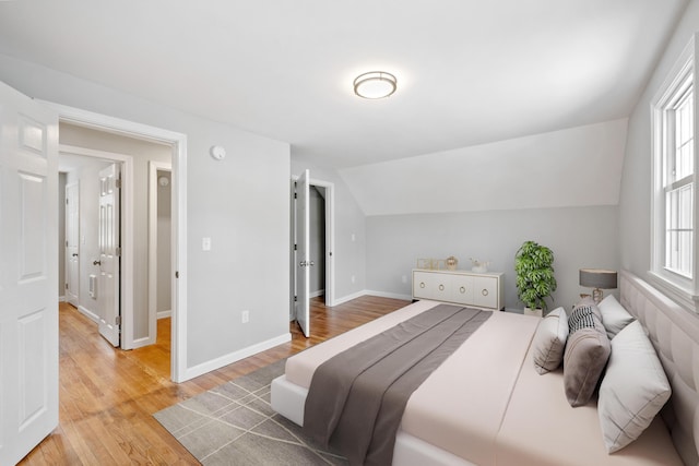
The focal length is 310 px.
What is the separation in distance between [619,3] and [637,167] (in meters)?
1.83

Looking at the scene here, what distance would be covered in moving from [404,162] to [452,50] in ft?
9.67

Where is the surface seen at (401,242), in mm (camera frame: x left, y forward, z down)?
(-993, 5996, 188)

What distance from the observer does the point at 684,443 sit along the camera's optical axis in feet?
3.91

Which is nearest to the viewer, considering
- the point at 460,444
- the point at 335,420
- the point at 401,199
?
the point at 460,444

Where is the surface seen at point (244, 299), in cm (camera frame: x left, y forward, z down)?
(111, 331, 70)

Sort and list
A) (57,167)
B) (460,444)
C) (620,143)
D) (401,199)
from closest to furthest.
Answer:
1. (460,444)
2. (57,167)
3. (620,143)
4. (401,199)

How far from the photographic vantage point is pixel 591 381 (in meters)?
1.48

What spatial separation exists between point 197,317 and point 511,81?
329 cm

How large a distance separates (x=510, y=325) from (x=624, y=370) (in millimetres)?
1391

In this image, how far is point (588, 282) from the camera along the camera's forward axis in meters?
3.25

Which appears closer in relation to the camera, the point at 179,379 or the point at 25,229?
the point at 25,229

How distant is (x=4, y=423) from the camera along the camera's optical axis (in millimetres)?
1688

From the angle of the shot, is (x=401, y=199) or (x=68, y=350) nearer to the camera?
(x=68, y=350)

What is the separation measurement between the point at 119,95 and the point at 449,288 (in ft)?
15.6

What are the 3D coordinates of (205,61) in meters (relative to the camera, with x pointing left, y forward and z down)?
(0.93, 2.03, -1.11)

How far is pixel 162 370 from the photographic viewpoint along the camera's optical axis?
2994 millimetres

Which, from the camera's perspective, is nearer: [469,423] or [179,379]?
[469,423]

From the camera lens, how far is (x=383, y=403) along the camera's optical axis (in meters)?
1.62

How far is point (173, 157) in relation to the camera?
2.81 meters

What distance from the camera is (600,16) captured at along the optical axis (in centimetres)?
163

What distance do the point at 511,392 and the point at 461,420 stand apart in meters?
0.40

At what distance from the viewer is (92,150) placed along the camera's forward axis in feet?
10.7
